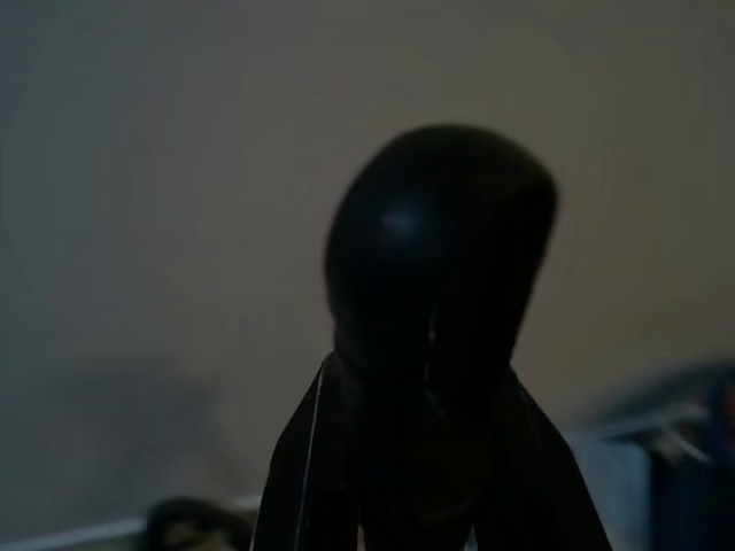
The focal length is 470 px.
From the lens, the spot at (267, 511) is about 2.5 in away.
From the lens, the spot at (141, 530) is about 21.2 in away.
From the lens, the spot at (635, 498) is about 20.8 in away.
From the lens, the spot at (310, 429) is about 2.9 in away.
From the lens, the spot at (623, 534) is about 20.5 in away.
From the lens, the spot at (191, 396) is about 16.0 in away.
